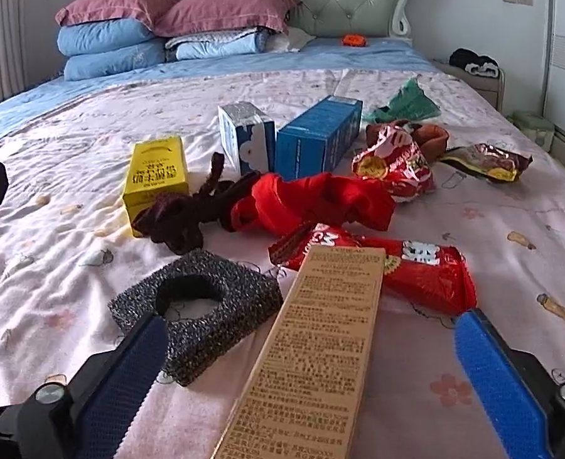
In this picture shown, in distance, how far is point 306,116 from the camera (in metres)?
0.367

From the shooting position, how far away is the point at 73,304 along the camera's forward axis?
21.2 centimetres

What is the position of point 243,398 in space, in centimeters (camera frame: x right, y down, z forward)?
(-1.2, 5.1, 10.9)

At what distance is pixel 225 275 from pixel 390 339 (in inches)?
3.45

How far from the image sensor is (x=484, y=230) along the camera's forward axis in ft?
0.830

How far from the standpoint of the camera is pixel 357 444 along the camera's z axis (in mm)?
125

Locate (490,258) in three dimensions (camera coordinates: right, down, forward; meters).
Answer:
(0.132, 0.020, 0.221)

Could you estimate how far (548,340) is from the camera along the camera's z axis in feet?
0.502

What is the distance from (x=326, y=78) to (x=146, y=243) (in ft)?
2.015

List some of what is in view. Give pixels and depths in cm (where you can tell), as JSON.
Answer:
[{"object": "pink quilt", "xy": [562, 265], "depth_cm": 20.6}, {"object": "red cloth", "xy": [317, 194], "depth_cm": 23.6}, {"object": "long tan box", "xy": [311, 378], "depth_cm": 11.4}, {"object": "brown sock", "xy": [179, 213], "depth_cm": 25.5}, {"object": "black foam square", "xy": [198, 309]}, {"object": "blue box", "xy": [317, 138], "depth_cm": 31.5}]

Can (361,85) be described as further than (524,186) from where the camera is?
Yes

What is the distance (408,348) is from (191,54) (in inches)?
67.23

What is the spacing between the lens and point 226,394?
150mm

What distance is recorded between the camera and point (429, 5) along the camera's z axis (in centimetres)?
174.7

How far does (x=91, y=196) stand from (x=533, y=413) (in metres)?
0.394

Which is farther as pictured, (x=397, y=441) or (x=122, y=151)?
(x=122, y=151)

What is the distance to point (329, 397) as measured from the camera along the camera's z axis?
10.7 centimetres

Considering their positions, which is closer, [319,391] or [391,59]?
[319,391]
